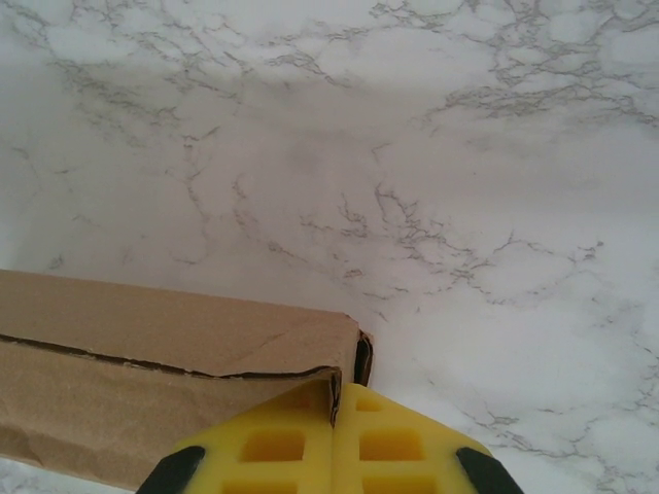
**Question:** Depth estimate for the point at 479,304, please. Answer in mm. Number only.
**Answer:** 260

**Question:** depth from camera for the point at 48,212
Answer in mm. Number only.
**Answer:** 310

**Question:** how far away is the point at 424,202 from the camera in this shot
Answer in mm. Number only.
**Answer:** 273

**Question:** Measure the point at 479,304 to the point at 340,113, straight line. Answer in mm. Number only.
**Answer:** 161

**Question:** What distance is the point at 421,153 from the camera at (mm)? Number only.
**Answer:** 277

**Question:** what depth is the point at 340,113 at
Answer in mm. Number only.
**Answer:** 288

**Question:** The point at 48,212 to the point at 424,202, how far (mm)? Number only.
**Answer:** 284

